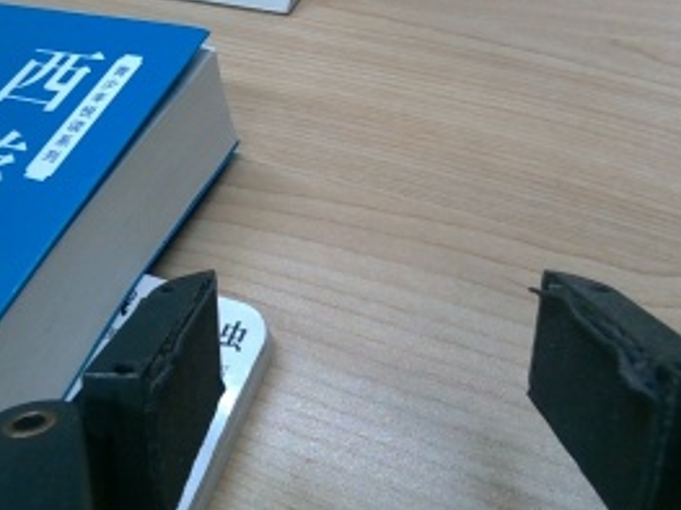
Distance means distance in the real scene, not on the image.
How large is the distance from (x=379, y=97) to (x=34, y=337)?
0.445 ft

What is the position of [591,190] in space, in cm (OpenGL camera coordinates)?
(7.5, 1.9, -17.0)

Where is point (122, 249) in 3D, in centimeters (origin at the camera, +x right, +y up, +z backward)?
(-5.6, 0.1, -14.4)

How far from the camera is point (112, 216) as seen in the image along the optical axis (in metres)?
0.14

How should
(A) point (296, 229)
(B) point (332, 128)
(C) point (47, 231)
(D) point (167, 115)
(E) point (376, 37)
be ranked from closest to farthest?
(C) point (47, 231) < (D) point (167, 115) < (A) point (296, 229) < (B) point (332, 128) < (E) point (376, 37)

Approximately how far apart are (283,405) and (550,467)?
2.56 inches

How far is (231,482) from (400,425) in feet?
0.14

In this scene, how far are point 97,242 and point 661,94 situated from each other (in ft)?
0.59

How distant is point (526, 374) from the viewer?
0.14 metres

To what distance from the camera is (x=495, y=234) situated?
0.540 ft

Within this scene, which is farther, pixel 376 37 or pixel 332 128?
pixel 376 37

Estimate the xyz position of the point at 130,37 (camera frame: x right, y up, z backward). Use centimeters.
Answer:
(-5.9, 6.1, -15.9)

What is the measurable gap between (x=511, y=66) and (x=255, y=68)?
3.73 inches

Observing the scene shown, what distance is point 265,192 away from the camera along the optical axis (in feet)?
0.60

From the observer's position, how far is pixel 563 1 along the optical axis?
8.75 inches

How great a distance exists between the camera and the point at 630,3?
0.714ft

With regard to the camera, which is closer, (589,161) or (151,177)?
(151,177)

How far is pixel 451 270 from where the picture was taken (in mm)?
159

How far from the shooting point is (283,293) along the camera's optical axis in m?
0.16

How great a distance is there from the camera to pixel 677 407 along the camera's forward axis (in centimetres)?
6.3

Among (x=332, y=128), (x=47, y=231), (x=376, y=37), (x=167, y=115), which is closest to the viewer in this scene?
(x=47, y=231)

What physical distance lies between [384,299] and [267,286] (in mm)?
34
